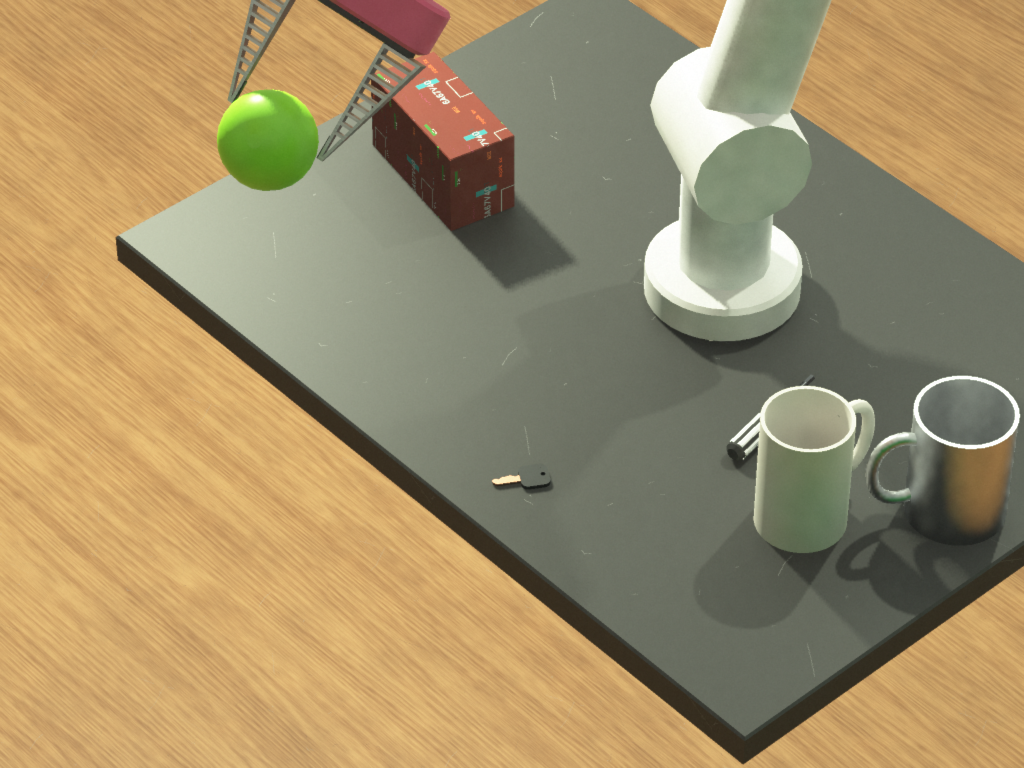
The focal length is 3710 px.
Please determine how far apart the key at [527, 477] and the box at [446, 144] are. (Unit: metres) A rough figure will do.
The key at [527, 477] and the box at [446, 144] sit about 0.3 m from each other.
How far apart, point to point, are point [995, 523] and point [753, 581] (metres)? A rough figure will do.
A straight line from point [995, 523] to point [753, 581] would be 0.2 m long.
Along the viewing direction, how far away is point [245, 99] (metres)? A rough figure will do.
Seen from the camera, point [245, 99] lies at a depth of 2.8 m.
Quick check: how far is the mug at [807, 466] from point [427, 170] (metres)? A rough figure will do.
Measured point to point, the mug at [807, 466] and point [427, 170] are 0.5 m apart.
Is the key at [527, 477] more than 5.8 m from where the picture was taken?
No.
i need the depth for point [661, 125]
(Unit: metres) A rough figure will do.
Point [661, 125] lies at roughly 2.9 m from the camera.
